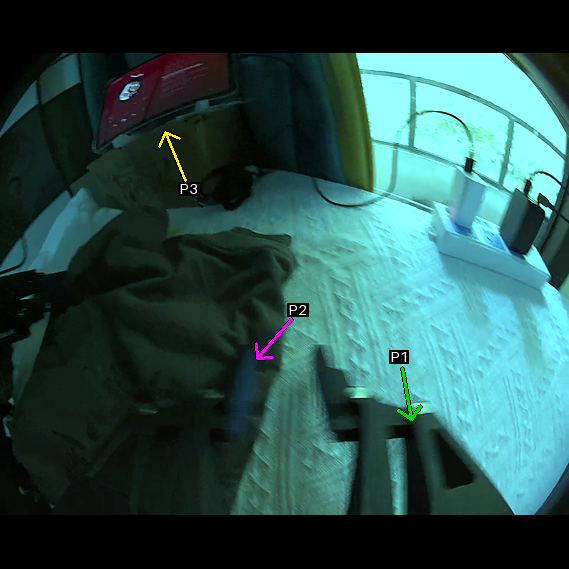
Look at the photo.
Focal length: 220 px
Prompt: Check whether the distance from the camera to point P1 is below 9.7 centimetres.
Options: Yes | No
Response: Yes

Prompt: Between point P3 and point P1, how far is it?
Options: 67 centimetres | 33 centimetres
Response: 33 centimetres

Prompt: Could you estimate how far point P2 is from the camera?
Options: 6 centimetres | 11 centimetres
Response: 11 centimetres

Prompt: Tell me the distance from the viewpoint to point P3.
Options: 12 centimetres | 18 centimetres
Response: 18 centimetres

